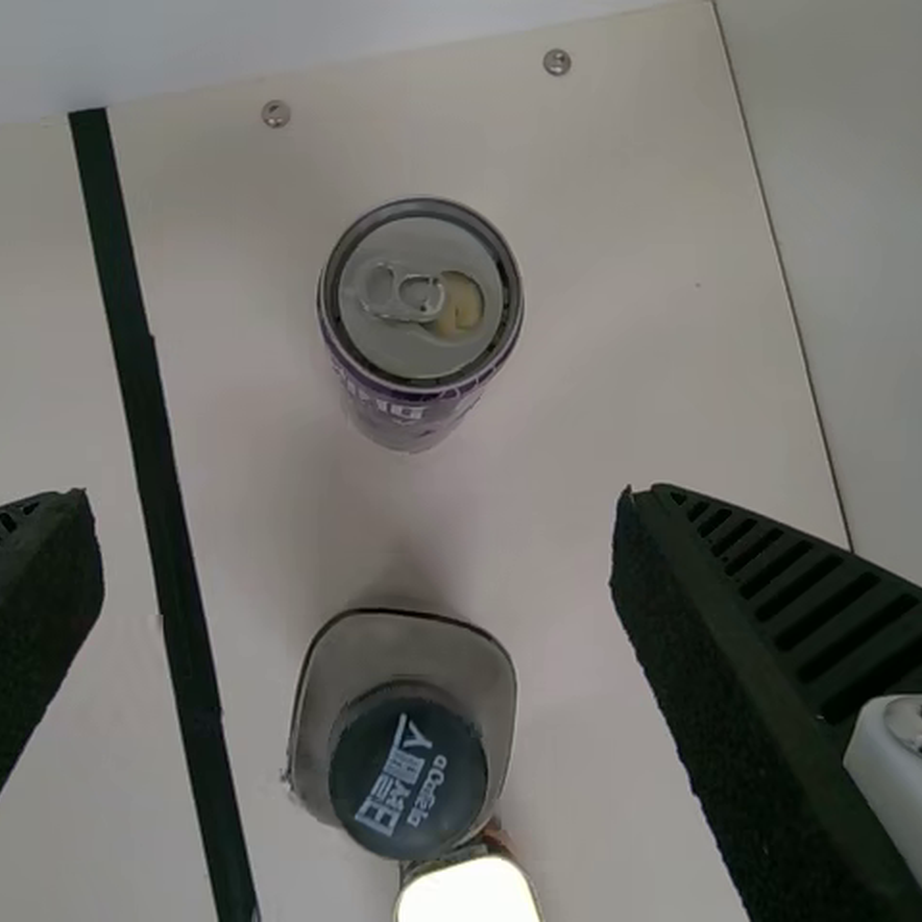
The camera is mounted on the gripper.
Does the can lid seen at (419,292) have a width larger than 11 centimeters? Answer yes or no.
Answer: No
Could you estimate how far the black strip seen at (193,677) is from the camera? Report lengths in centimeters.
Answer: About 34 centimeters
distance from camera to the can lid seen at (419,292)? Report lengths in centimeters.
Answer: About 20 centimeters
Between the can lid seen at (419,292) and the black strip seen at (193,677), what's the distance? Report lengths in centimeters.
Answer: About 22 centimeters
